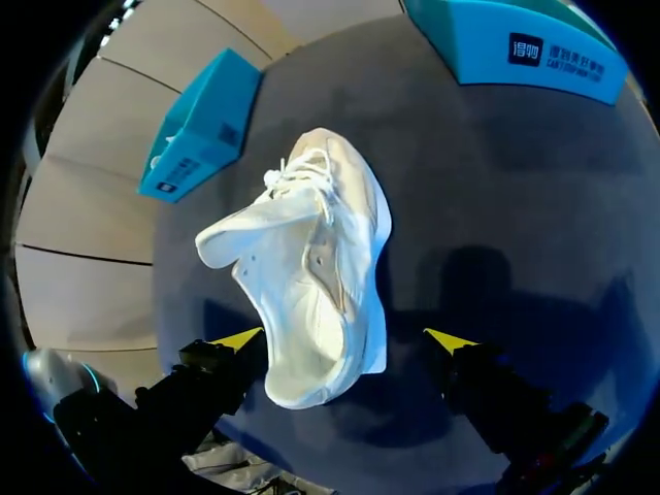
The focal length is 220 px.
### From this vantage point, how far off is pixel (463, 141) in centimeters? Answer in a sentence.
Pixel (463, 141) sits about 20.0 cm away.

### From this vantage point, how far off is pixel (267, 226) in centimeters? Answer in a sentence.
Pixel (267, 226) sits about 10.1 cm away.

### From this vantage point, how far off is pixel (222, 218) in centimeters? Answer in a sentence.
Pixel (222, 218) sits about 36.7 cm away.

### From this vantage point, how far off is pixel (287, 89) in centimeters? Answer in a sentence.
Pixel (287, 89) sits about 34.3 cm away.

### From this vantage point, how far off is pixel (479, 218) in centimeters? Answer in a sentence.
Pixel (479, 218) sits about 19.0 cm away.

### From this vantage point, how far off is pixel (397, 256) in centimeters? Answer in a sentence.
Pixel (397, 256) sits about 22.3 cm away.

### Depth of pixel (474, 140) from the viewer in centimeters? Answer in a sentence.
That's 19.4 cm.

